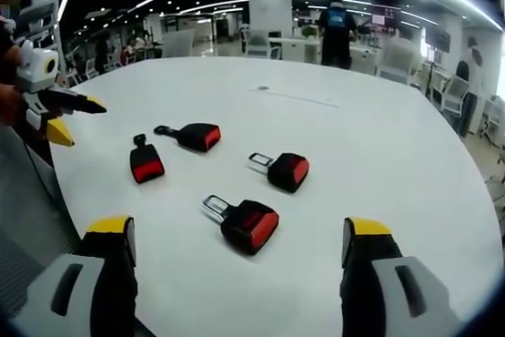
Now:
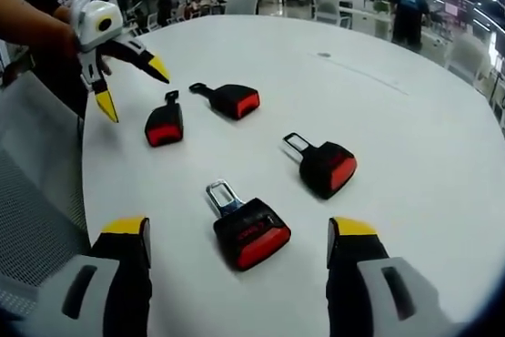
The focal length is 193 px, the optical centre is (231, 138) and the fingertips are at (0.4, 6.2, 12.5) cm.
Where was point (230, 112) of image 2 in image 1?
[198, 146]
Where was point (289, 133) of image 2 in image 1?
[252, 153]
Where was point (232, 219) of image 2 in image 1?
[234, 216]
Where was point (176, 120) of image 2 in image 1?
[158, 157]
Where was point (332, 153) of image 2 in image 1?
[289, 160]
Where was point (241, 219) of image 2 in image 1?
[241, 214]
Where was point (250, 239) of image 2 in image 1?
[253, 225]
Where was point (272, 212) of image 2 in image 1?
[262, 205]
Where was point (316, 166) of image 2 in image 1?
[279, 171]
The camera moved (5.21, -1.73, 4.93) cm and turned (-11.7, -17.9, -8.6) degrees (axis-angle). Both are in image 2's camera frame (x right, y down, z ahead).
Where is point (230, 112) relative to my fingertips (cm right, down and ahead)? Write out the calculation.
Same point in image 1: (198, 146)
Lens distortion: small
With the camera's turn undone = (198, 146) rotated by (11.7, 17.9, 8.6) degrees = (261, 106)
Parallax in x = 261 - 230 = 31 px
Pixels from centre = 261 - 231 = 30 px
Depth = (focal length × move right - pixels from centre × move ahead) / parallax = (193 × 5.21 - 30 × 4.93) / 31 = (1005.53 - 147.9) / 31 = 857.63 / 31 = 27.7 cm
Right of the camera = (x - centre x) × depth / focal length = (230 - 231) × 27.7 / 193 = -0.1 cm
Down from the camera = (y - centre y) × depth / focal length = (112 - 138) × 27.7 / 193 = -3.7 cm
Offset = (right, down, depth) - fingertips = (-0.1, -3.7, 27.7) - (0.4, 6.2, 12.5) = (-0.5, -9.9, 15.2) cm
Between the fingers? no
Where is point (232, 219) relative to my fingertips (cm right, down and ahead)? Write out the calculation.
Same point in image 1: (234, 216)
Lens distortion: small
With the camera's turn undone = (234, 216) rotated by (11.7, 17.9, 8.6) degrees = (286, 179)
Parallax in x = 286 - 232 = 54 px
Pixels from centre = 286 - 231 = 55 px
Depth = (focal length × move right - pixels from centre × move ahead) / parallax = (193 × 5.21 - 55 × 4.93) / 54 = (1005.53 - 271.15) / 54 = 734.38 / 54 = 13.6 cm
Right of the camera ≈ 0.1 cm
Down from the camera ≈ 6.2 cm
Offset = (right, down, depth) - fingertips = (0.1, 6.2, 13.6) - (0.4, 6.2, 12.5) = (-0.3, 0.0, 1.1) cm
Between the fingers? maybe
